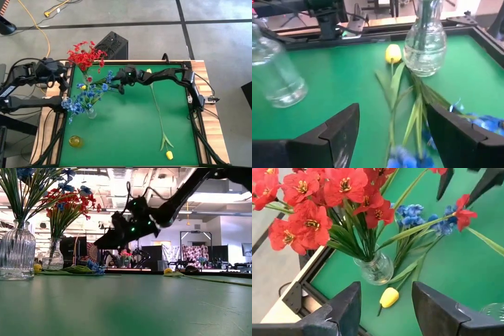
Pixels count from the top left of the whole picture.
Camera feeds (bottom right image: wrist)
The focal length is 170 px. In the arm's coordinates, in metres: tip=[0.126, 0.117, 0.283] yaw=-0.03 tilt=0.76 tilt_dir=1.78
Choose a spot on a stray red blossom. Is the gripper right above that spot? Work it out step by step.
Stray red blossom: at (463, 211)
Going straight down, the gripper lands at: (404, 317)
Offset right in the image ≈ 0.072 m
Offset up in the image ≈ 0.081 m
Image right, in the arm's axes = (cos(yaw), sin(yaw)) = (cos(-0.03), sin(-0.03)) = (1.000, -0.030)
Image up, in the arm's axes = (-sin(yaw), cos(yaw)) = (0.030, 1.000)
Move = offset right × image right + offset up × image up = 0.072 × (1.000, -0.030) + 0.081 × (0.030, 1.000) = (0.074, 0.079) m
Target = tip + move = (0.126, 0.117) + (0.074, 0.079) = (0.200, 0.196) m
Length of the move = √(0.074² + 0.079²) = 0.108 m
Lined up (within 0.02 m)? 0.108 ≥ 0.02, so no
